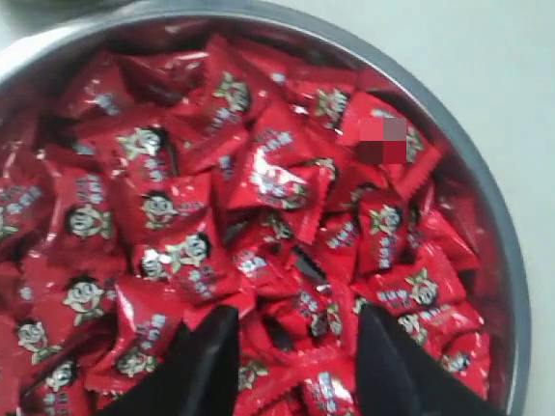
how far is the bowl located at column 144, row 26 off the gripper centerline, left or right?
left: 5.5 centimetres
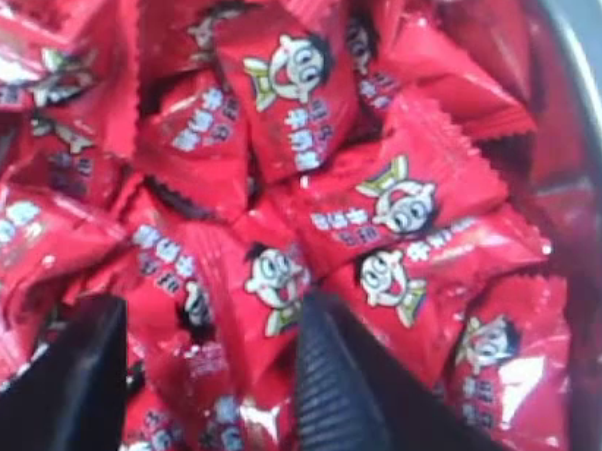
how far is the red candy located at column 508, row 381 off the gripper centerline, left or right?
right: 5.3 centimetres
